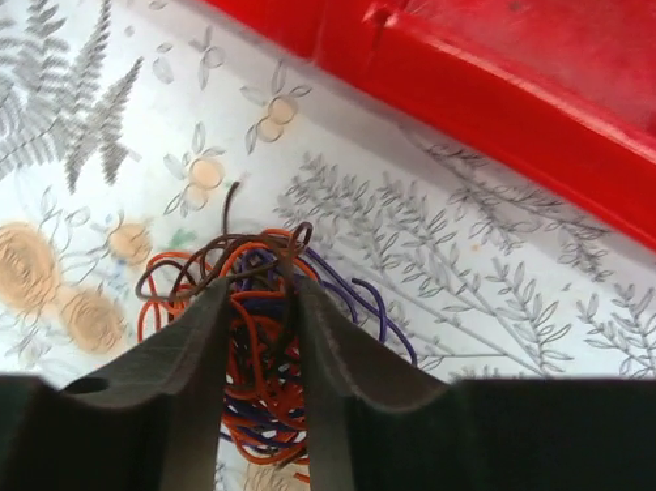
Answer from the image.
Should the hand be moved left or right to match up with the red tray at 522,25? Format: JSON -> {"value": "right"}
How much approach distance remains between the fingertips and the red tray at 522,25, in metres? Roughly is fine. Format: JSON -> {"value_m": 0.06}
